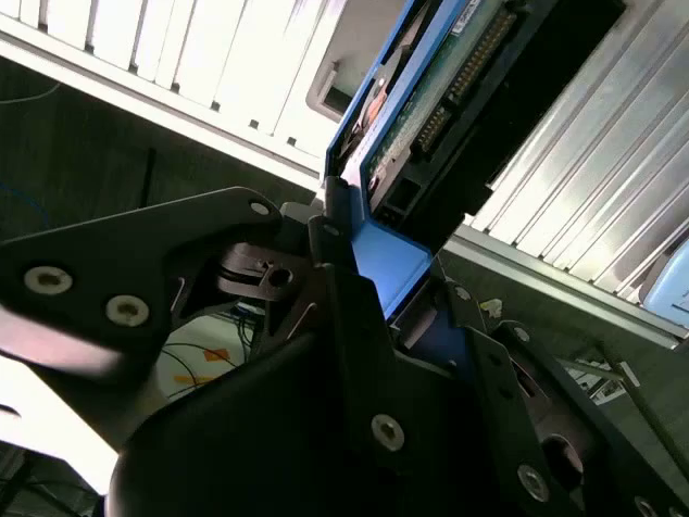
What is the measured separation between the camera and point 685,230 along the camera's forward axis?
0.475m

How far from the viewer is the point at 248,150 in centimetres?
43.5

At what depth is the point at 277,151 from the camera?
0.435 meters

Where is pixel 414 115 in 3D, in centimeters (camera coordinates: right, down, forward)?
(2.2, -4.5, 13.4)

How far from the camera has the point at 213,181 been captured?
4.125ft

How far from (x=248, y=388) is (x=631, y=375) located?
1.992m

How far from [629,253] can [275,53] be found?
17.45 inches

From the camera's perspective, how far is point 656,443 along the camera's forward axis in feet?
6.331

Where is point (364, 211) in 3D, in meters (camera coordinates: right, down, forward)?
(0.006, -0.014, 0.131)

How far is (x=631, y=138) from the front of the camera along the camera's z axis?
0.417 metres

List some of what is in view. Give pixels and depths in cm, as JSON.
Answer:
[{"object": "disk", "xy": [430, 96], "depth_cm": 12.6}]

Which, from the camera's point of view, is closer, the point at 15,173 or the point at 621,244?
the point at 621,244

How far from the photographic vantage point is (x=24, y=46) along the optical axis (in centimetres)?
38.5

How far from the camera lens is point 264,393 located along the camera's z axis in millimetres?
70

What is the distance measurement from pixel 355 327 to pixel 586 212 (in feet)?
1.527

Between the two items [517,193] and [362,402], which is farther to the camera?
[517,193]

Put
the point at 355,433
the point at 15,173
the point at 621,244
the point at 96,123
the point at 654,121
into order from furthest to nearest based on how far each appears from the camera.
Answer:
the point at 15,173, the point at 96,123, the point at 621,244, the point at 654,121, the point at 355,433

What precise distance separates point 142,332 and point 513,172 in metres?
0.444
